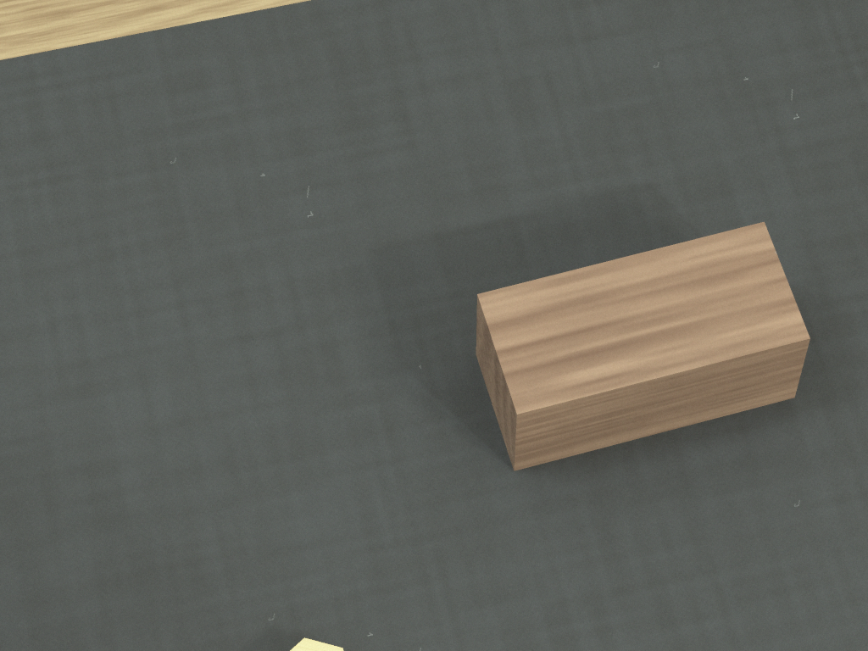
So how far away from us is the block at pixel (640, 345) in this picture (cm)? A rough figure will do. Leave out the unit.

74

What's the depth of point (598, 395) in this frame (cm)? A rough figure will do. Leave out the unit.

74

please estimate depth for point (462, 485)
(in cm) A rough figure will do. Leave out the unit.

77

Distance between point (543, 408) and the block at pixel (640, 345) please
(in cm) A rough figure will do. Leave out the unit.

3

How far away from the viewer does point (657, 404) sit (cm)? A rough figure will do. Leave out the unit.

75

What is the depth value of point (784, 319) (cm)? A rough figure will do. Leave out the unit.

75

